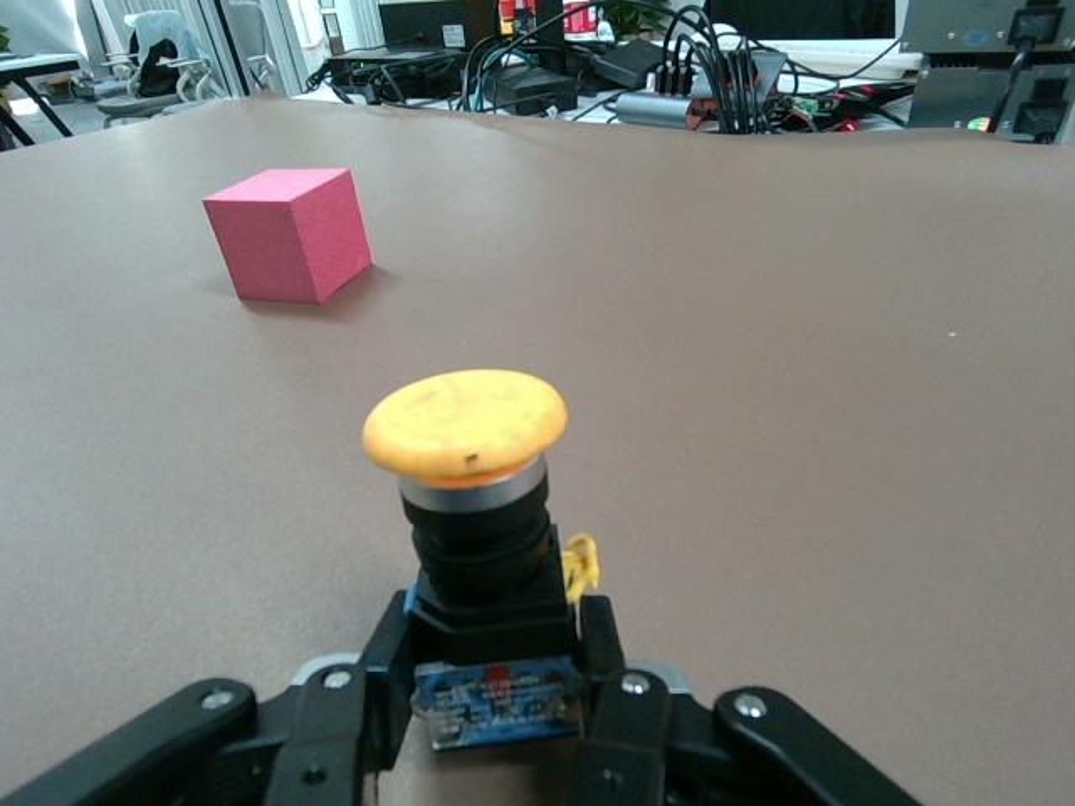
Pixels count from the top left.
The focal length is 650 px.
From the image, the width of the red cube is estimated at eight centimetres.
